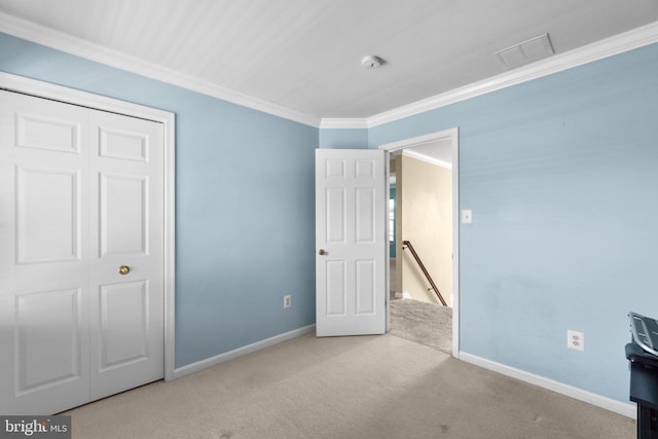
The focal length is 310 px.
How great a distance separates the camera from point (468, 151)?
8.86 feet

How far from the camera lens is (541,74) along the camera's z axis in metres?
2.28

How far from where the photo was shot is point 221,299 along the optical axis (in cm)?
270

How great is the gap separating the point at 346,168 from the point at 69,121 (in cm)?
230

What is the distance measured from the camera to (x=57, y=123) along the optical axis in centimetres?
195

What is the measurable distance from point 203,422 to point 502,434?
1.78m

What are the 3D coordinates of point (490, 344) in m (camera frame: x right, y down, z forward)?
(1.34, 1.04, 2.56)

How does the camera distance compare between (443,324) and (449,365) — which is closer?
(449,365)

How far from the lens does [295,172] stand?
3.31m

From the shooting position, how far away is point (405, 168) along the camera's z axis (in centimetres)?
530

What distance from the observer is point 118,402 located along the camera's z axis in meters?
2.09

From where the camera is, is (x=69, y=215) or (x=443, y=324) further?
(x=443, y=324)

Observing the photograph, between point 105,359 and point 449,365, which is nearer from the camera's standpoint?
point 105,359

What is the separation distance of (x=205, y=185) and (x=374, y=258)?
1859mm

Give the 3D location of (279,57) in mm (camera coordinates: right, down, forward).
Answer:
(-355, -1157, 2197)

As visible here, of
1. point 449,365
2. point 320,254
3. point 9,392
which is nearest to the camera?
point 9,392

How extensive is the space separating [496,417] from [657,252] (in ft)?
4.60

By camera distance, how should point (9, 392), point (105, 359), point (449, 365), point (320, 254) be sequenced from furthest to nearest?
1. point (320, 254)
2. point (449, 365)
3. point (105, 359)
4. point (9, 392)

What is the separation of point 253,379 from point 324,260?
133cm

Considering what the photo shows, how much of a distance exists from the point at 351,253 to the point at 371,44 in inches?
78.8

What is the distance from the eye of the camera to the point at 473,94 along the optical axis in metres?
2.64

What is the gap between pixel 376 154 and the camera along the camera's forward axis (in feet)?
11.0

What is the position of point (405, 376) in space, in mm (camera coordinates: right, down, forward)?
(605, 1243, 2438)
